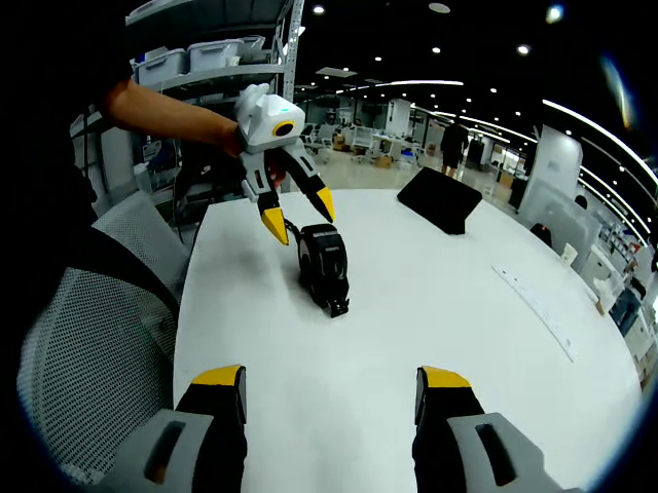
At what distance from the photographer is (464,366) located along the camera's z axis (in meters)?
0.21

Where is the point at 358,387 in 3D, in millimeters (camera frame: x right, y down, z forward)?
(27, 127, 190)

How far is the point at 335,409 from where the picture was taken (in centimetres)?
17.0

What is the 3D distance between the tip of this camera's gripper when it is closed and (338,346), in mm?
107

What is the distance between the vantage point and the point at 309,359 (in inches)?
8.31

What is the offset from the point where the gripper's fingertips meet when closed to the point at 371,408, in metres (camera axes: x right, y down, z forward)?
(0.035, 0.080, 0.047)

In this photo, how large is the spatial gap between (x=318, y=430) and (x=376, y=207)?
0.50m

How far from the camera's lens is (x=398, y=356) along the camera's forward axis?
22.1cm

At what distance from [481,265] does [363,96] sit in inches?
231.94

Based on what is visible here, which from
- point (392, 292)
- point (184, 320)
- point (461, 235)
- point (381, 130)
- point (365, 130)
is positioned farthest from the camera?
point (381, 130)

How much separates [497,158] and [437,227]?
5.22 m

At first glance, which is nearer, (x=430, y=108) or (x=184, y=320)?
(x=184, y=320)

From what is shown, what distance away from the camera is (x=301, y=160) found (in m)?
0.27

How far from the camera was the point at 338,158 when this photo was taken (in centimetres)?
404.5

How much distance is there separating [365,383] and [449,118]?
20.014 ft

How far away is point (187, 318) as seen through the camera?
0.743 ft

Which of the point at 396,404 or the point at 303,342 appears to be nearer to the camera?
the point at 396,404

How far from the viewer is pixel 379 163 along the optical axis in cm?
388.7

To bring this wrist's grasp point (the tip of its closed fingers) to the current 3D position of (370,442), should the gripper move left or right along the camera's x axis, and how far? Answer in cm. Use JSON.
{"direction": "right", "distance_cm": 3.1}

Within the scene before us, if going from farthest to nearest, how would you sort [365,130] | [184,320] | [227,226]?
[365,130], [227,226], [184,320]

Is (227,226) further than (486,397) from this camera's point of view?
Yes

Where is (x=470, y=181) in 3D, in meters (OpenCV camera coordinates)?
(2.871, -1.651, 3.626)

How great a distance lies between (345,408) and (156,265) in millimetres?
308

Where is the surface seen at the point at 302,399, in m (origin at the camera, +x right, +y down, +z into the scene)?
(-0.027, 0.131, 0.176)

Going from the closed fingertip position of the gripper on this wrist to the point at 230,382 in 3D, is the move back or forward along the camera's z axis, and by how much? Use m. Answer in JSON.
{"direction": "back", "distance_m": 0.047}

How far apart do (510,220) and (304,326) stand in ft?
3.09

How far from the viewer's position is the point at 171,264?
0.28 metres
